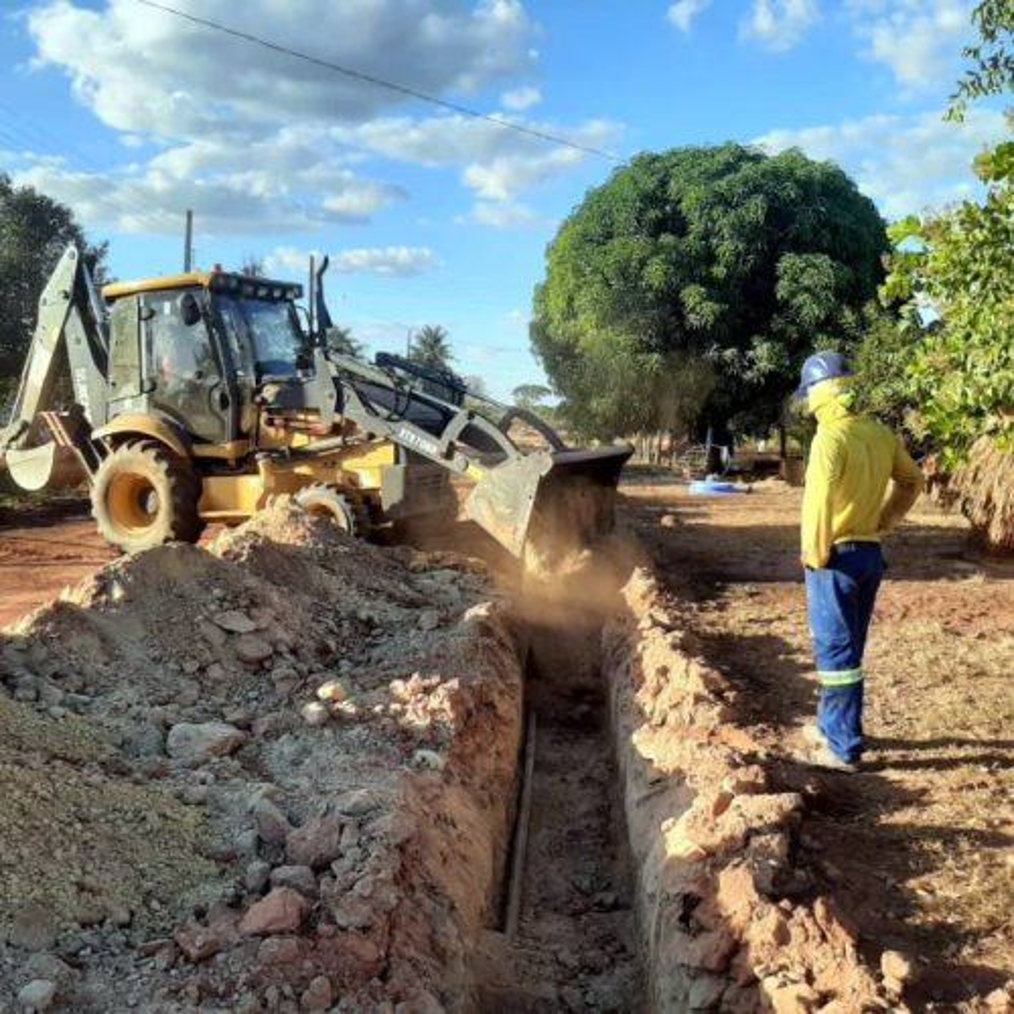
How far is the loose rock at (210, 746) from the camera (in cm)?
490.2
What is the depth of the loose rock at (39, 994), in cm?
286.9
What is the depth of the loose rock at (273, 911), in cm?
327.0
